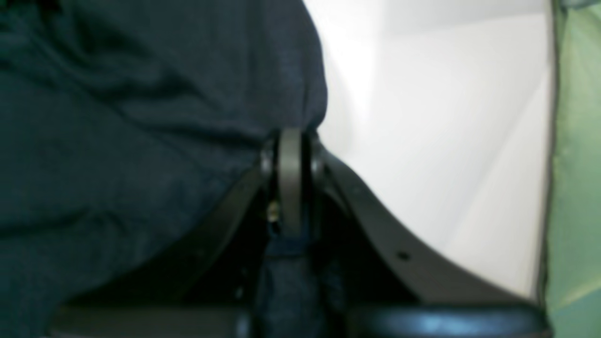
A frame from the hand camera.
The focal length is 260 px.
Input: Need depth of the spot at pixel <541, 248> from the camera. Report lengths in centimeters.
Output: Roughly 19.3cm.
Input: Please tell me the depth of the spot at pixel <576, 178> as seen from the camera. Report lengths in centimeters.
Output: 19.7cm.
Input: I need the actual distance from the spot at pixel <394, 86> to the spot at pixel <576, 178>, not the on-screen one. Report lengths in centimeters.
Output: Around 16.9cm.
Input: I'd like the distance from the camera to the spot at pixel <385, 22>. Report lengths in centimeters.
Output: Roughly 16.0cm from the viewpoint.
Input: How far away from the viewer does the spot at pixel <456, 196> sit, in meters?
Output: About 0.176m from the camera.
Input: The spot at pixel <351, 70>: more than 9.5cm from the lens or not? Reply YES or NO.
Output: YES.
